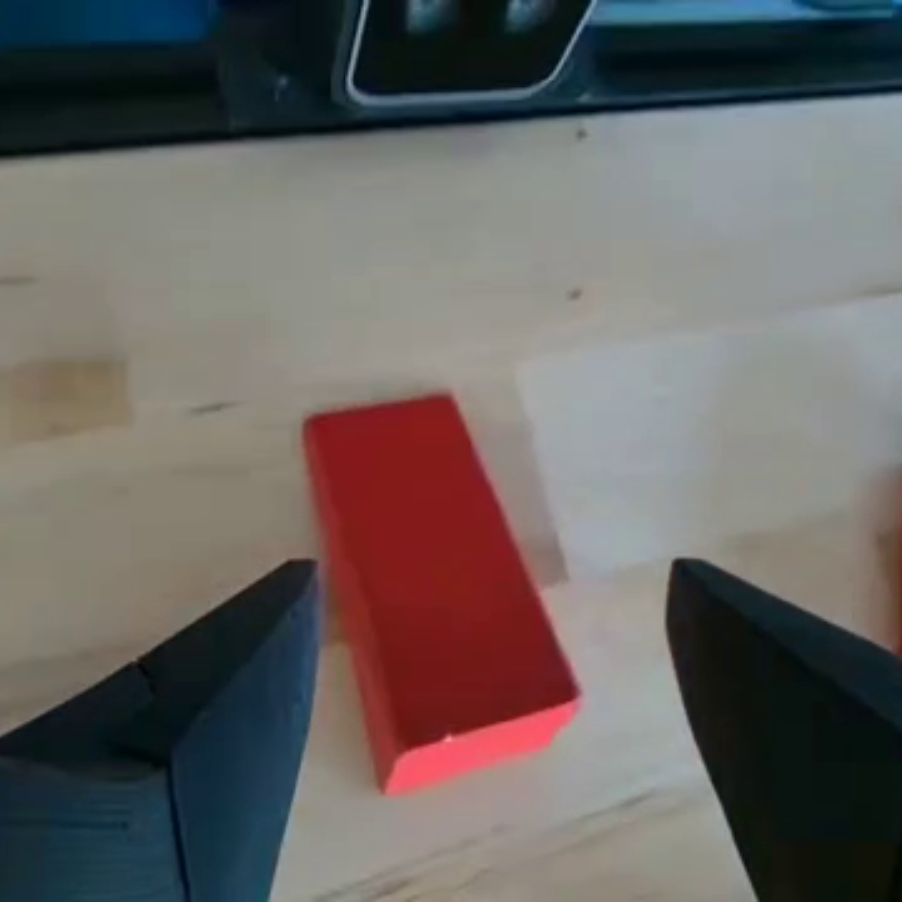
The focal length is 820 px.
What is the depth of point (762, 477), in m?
0.168
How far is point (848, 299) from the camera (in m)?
0.185
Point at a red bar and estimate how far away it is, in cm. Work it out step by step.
Position in the image: (437, 590)
Endpoints: (395, 402), (486, 764)
Span in pixels = sqrt((486 - 395)^2 + (764 - 402)^2) = 373 px
Actual span ≈ 6.3 cm
Depth = focal length * actual span / span in pixels = 820 * 6.3 / 373 = 13.8 cm
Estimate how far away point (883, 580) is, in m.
0.170
